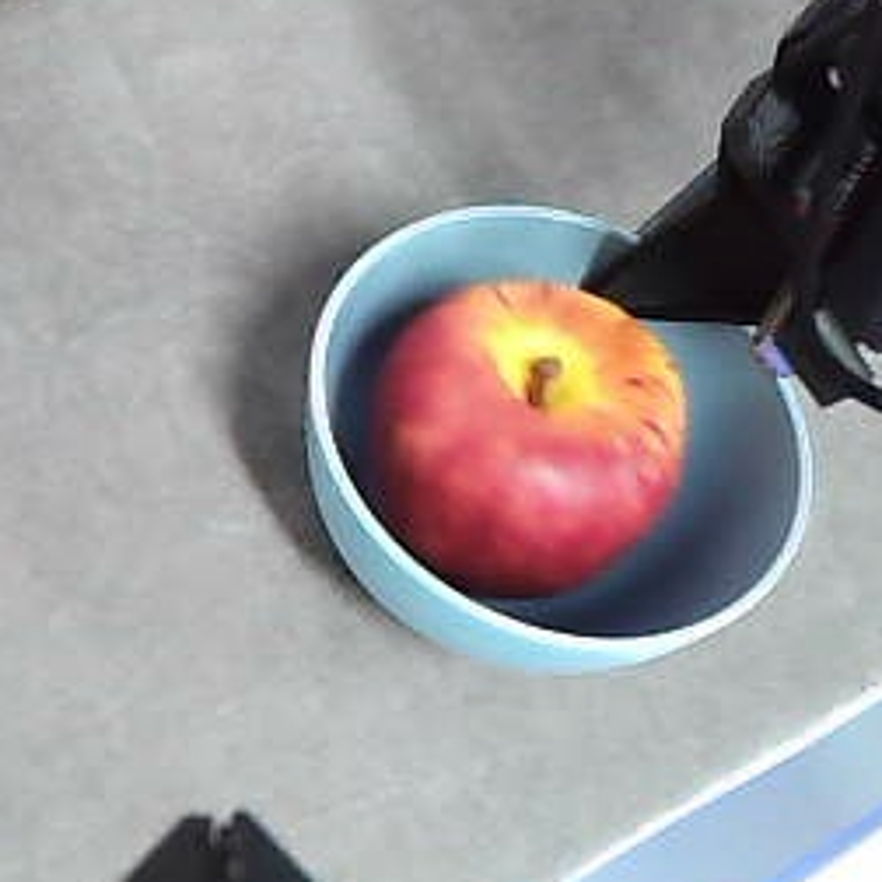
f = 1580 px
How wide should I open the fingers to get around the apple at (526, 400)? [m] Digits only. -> 0.070
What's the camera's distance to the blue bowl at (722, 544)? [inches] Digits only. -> 15.0
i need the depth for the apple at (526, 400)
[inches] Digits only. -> 14.1
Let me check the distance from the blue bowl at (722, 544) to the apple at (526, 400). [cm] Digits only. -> 6.5
